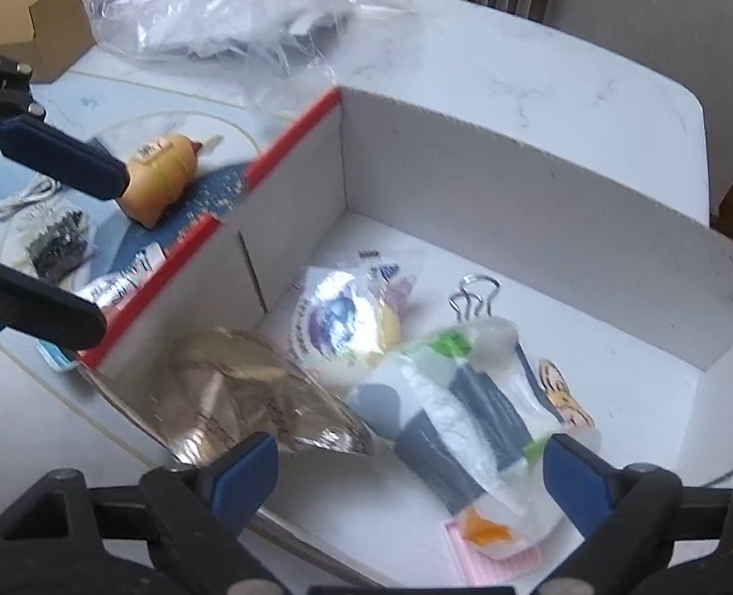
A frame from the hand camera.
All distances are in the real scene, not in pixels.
The straight-line distance between the spot at column 52, row 279 and the spot at column 665, row 119 is fifty-five centimetres.
In this image, the depth of the spot at column 705, row 42 is roughly eighty-three centimetres.
From the camera's viewpoint, the closer of the spot at column 217, row 366 and the spot at column 52, row 279 is the spot at column 217, row 366.
The spot at column 623, row 453 has a depth from the camera of twenty-six centimetres.
